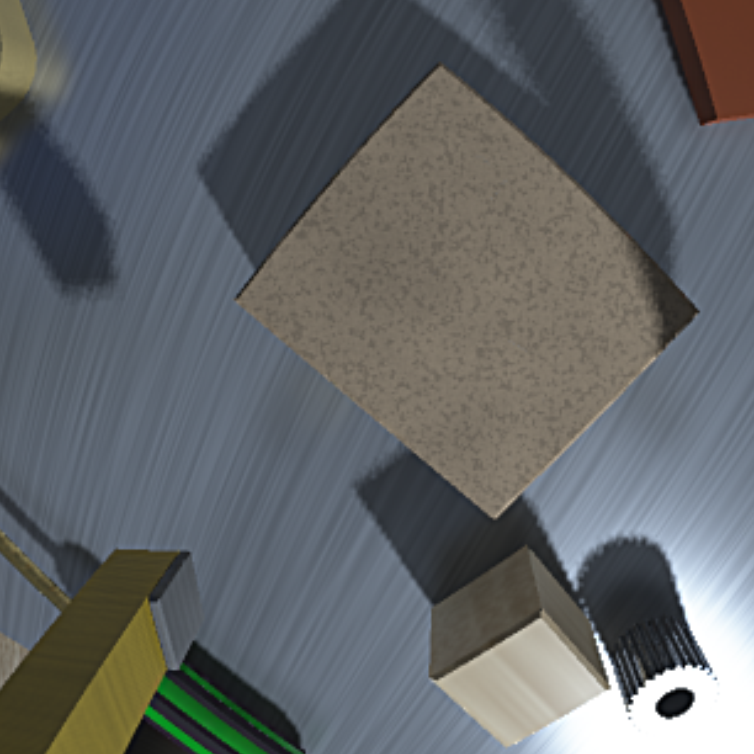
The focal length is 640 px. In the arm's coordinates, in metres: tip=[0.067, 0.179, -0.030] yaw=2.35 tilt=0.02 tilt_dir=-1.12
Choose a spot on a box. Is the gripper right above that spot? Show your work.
Box: at (466, 291)
Where the gripper would land: (480, 484)
Gap right in the image ≈ -0.004 m
Gap up in the image ≈ 0.049 m
Image right, in the arm's axes = (cos(yaw), sin(yaw)) = (cos(2.35), sin(2.35)) = (-0.703, 0.711)
Image up, in the arm's axes = (-sin(yaw), cos(yaw)) = (-0.711, -0.703)
Move = gap right × image right + gap up × image up = -0.004 × (-0.703, 0.711) + 0.049 × (-0.711, -0.703) = (-0.032, -0.037) m
Target = tip + move = (0.067, 0.179) + (-0.032, -0.037) = (0.035, 0.142) m
Length of the move = √((-0.032)² + (-0.037)²) = 0.049 m
Lined up (within 0.02 m)? 0.049 ≥ 0.02, so no
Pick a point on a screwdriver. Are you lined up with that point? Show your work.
Screwdriver: at (181, 693)
Where the gripper would land: (480, 484)
Gap right in the image ≈ -0.082 m
Gap up in the image ≈ -0.056 m
Image right, in the arm's axes = (cos(yaw), sin(yaw)) = (cos(2.35), sin(2.35)) = (-0.703, 0.711)
Image up, in the arm's axes = (-sin(yaw), cos(yaw)) = (-0.711, -0.703)
Move = gap right × image right + gap up × image up = -0.082 × (-0.703, 0.711) + (-0.056) × (-0.711, -0.703) = (0.097, -0.019) m
Target = tip + move = (0.067, 0.179) + (0.097, -0.019) = (0.164, 0.160) m
Length of the move = √(0.097² + (-0.019)²) = 0.099 m
Lined up (within 0.02 m)? 0.099 ≥ 0.02, so no
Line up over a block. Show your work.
Block: at (516, 649)
Where the gripper would land: (480, 484)
Gap right in the image ≈ 0.007 m
Gap up in the image ≈ -0.025 m
Image right, in the arm's axes = (cos(yaw), sin(yaw)) = (cos(2.35), sin(2.35)) = (-0.703, 0.711)
Image up, in the arm's axes = (-sin(yaw), cos(yaw)) = (-0.711, -0.703)
Move = gap right × image right + gap up × image up = 0.007 × (-0.703, 0.711) + (-0.025) × (-0.711, -0.703) = (0.013, 0.023) m
Target = tip + move = (0.067, 0.179) + (0.013, 0.023) = (0.080, 0.202) m
Length of the move = √(0.013² + 0.023²) = 0.026 m
Lined up already (within 0.02 m)? 0.026 ≥ 0.02, so no
